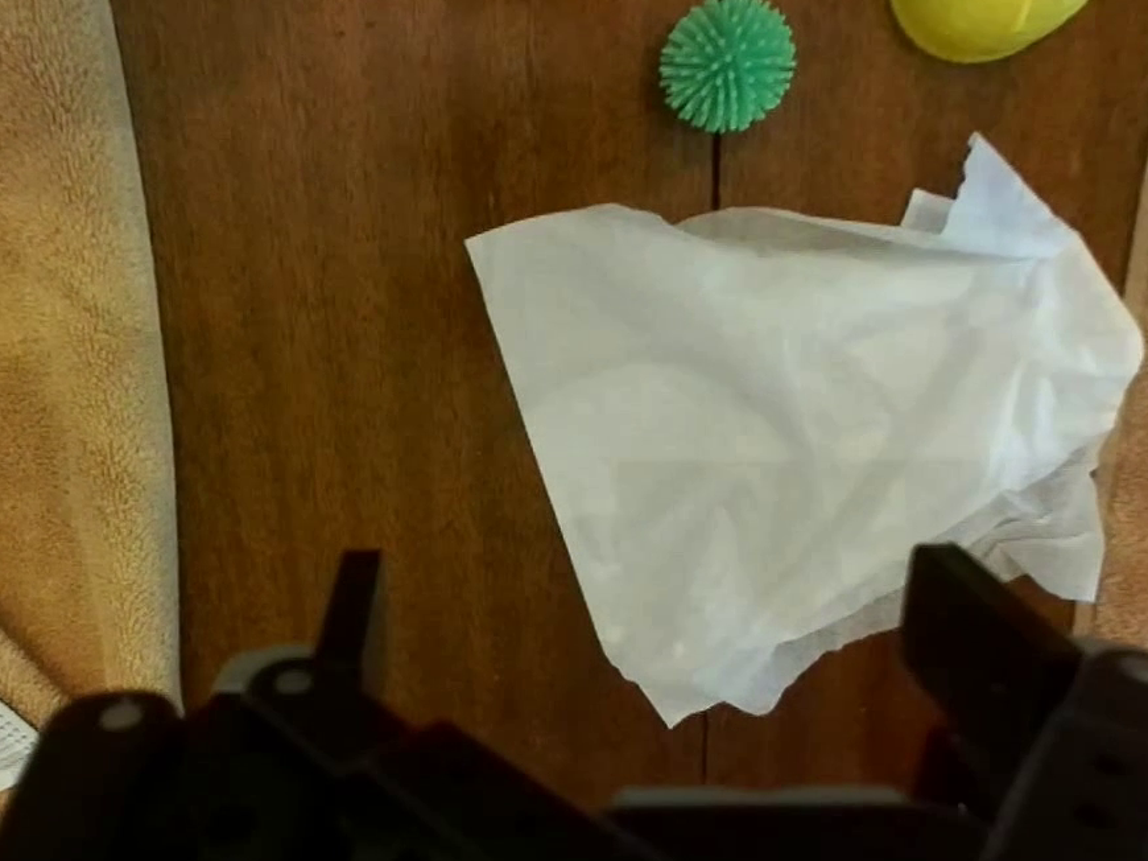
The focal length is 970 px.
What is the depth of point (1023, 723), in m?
0.128
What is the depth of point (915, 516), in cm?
33.3
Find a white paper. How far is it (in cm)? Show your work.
Position in the image: (822, 391)
Edges: (550, 497), (1123, 309)
Apparent size = √((1123 - 550)² + (497 - 309)²) = 603 px
Physical size ≈ 19.4 cm
Distance = focal length × physical size / apparent size = 970 × 19.4 / 603 = 31.2 cm
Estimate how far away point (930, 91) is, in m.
0.307
